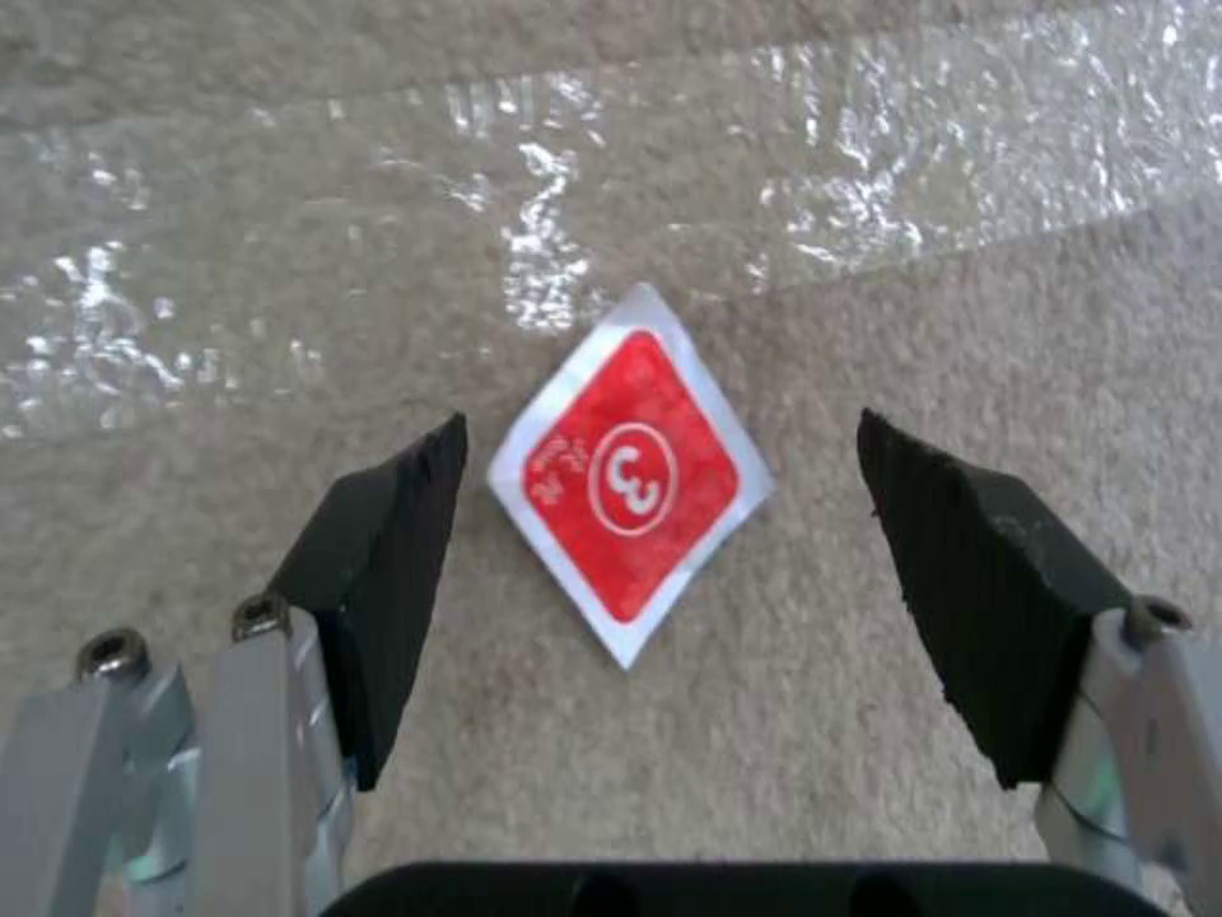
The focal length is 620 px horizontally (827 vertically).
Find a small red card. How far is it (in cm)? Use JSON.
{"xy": [630, 469], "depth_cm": 16.0}
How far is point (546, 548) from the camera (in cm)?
15.7
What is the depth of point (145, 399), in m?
0.135
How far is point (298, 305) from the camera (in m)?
0.140
